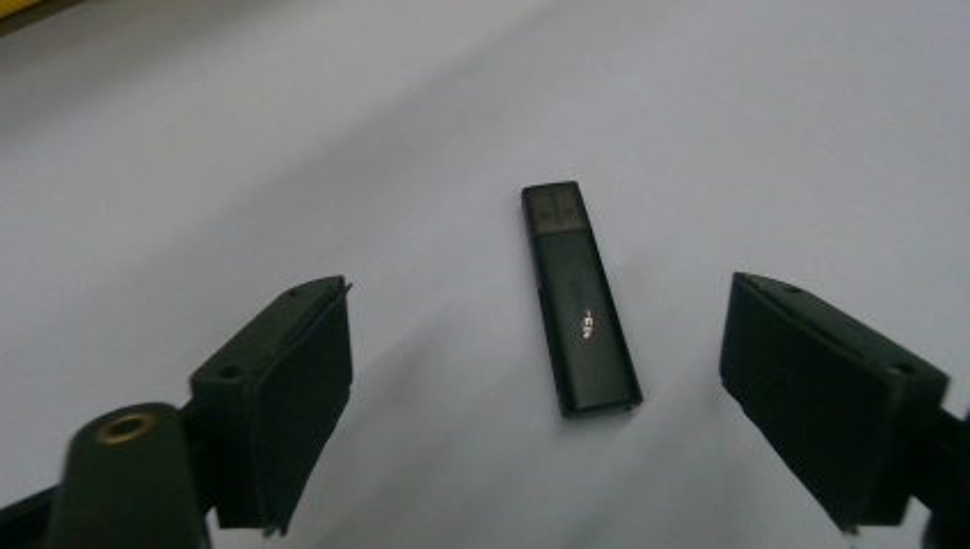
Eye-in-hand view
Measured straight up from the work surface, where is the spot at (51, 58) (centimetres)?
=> 0.0 centimetres
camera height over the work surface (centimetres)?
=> 11.9 centimetres
